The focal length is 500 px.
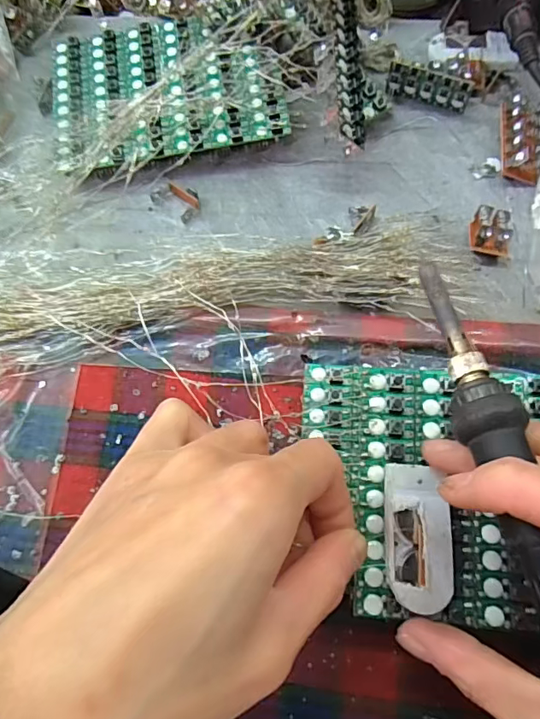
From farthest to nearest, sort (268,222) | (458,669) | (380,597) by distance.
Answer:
(268,222) > (380,597) > (458,669)

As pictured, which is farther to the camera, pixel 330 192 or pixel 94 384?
pixel 330 192

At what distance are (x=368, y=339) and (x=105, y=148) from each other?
0.582 feet

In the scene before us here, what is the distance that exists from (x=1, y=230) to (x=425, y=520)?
0.26 m

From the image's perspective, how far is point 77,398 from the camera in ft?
0.81

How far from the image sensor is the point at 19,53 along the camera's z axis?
316mm

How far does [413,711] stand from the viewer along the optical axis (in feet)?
0.65

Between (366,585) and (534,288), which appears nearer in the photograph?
(366,585)

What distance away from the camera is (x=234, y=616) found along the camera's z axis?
11.7 cm

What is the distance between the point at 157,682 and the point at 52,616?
0.03 meters

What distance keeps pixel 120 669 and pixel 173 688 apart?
0.01m

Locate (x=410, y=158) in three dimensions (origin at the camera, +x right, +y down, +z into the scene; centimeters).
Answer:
(7.9, -11.3, 28.1)

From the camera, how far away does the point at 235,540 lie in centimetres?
12.1

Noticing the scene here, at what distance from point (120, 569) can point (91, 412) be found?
0.14m

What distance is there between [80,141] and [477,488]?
0.870ft

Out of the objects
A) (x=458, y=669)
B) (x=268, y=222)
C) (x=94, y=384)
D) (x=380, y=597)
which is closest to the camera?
(x=458, y=669)

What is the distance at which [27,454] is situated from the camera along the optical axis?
0.24m

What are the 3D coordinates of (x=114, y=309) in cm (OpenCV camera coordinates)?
(-7.7, -2.5, 24.9)

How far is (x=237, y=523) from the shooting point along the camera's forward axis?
12.3 centimetres

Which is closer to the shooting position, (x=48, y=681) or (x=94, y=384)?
(x=48, y=681)

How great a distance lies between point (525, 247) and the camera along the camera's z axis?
25.9 centimetres

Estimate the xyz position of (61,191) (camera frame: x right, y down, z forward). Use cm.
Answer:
(-11.5, -9.2, 27.6)

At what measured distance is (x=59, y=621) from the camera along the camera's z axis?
4.42 inches
